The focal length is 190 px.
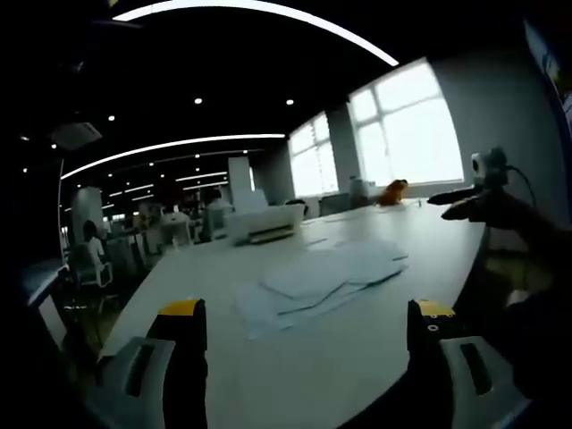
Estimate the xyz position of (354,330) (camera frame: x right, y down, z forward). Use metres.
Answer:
(0.070, 0.156, 0.214)

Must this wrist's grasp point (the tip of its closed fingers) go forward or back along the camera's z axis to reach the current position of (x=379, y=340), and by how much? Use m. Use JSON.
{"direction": "forward", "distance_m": 0.056}

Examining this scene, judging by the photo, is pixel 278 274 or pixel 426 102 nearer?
pixel 278 274

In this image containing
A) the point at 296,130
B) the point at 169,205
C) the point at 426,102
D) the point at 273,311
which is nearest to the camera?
the point at 273,311

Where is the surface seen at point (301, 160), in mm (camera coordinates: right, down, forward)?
(-24, -1370, 4587)

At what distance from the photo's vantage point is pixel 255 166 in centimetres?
561.2

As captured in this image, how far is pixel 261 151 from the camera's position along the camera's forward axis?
5.505m

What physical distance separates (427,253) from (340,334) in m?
0.342

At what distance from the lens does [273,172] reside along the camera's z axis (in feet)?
18.498

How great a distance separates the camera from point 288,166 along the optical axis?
5138 millimetres

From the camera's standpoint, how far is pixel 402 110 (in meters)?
2.107

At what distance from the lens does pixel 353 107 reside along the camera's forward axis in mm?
2867

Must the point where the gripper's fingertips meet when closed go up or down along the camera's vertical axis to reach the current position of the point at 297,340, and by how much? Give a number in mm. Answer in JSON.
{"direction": "down", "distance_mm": 117}

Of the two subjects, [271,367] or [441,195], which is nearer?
[271,367]

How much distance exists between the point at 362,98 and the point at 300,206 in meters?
2.720

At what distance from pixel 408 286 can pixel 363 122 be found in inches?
122.77

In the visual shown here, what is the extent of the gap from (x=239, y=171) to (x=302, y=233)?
16.985 ft

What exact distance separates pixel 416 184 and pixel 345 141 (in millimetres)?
1555

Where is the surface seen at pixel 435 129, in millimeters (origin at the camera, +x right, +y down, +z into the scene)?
(1700, -1099, 1775)

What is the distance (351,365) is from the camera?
15.1 centimetres

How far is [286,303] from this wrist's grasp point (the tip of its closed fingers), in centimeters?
22.0

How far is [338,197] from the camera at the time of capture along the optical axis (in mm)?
2103

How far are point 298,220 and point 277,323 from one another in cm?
80.0

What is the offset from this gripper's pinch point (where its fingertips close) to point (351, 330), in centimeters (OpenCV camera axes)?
(6.9, 10.5, 9.1)

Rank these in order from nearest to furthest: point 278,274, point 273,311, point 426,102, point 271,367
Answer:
point 271,367
point 273,311
point 278,274
point 426,102

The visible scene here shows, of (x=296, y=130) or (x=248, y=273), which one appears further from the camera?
(x=296, y=130)

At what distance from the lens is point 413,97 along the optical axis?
1893mm
